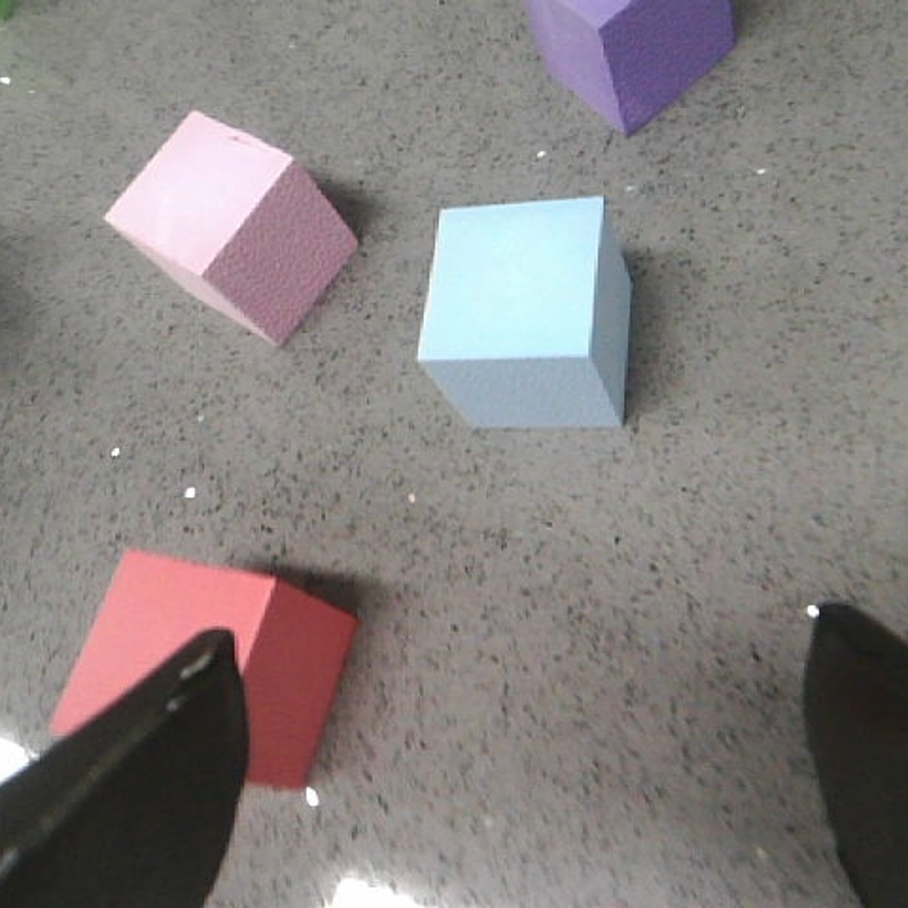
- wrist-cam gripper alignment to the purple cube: Right: 3.8 centimeters; up: 8.0 centimeters
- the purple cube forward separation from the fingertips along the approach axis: 29.1 centimeters
